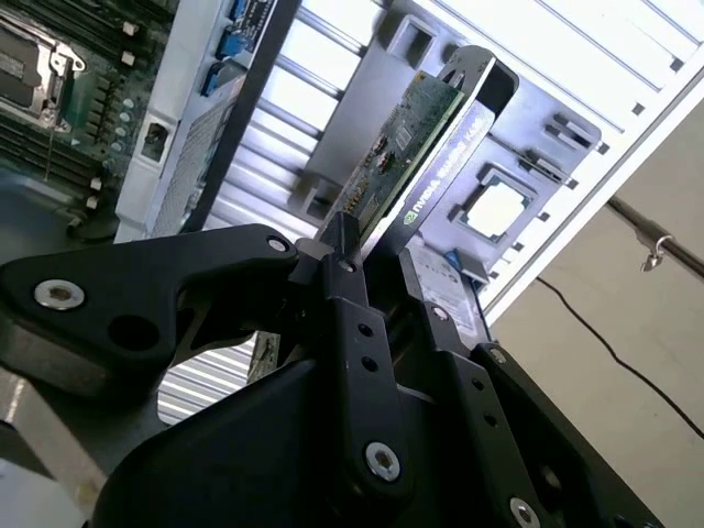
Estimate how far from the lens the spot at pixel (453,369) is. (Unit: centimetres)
9.3 cm
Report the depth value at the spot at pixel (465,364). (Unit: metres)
0.097 m
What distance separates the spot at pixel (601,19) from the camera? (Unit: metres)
0.343 m
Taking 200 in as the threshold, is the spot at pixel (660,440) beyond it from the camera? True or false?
false
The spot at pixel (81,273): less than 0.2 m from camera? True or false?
true
